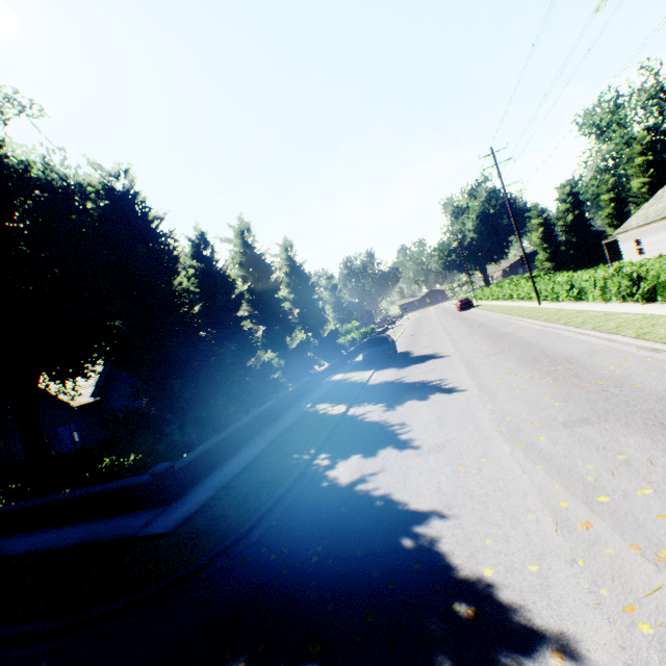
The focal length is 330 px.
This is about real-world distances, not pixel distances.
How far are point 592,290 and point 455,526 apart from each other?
1876cm

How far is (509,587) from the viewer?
10.7 feet

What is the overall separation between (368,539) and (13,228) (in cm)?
1456

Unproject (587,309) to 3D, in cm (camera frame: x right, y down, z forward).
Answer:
(1258, -116, 1647)

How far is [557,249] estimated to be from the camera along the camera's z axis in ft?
168

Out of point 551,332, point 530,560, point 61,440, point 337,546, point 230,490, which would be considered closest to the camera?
point 530,560

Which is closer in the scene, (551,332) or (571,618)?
(571,618)

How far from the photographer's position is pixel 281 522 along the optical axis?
5801 millimetres

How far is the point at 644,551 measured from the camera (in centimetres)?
321

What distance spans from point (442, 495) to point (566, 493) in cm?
162

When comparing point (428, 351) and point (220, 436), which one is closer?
point (220, 436)

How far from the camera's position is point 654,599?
276 centimetres

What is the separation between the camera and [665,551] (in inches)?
123

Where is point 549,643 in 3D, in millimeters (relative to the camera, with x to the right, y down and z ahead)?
(1749, 2503, 2684)

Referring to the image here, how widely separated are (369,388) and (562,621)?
38.9ft

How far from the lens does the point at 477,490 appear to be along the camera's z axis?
16.3 feet

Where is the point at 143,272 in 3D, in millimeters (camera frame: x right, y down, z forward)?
(-6162, -1975, 10805)

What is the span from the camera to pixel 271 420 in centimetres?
1366

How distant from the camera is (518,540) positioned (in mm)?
3805

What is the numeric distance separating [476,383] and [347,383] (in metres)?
7.76

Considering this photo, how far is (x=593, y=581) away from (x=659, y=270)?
14098mm

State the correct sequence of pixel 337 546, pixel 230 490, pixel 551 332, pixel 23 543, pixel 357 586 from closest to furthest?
pixel 357 586 < pixel 337 546 < pixel 230 490 < pixel 23 543 < pixel 551 332

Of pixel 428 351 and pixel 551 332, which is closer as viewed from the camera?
pixel 551 332
